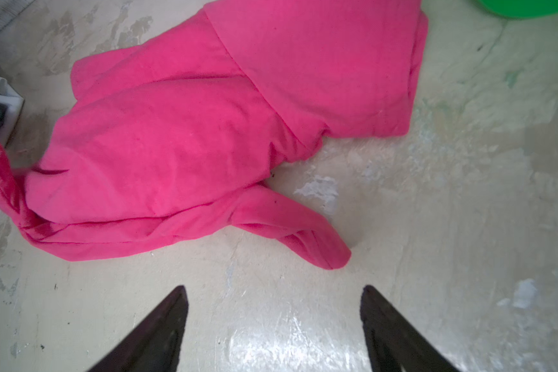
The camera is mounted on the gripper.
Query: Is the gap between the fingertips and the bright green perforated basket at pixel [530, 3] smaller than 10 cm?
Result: nope
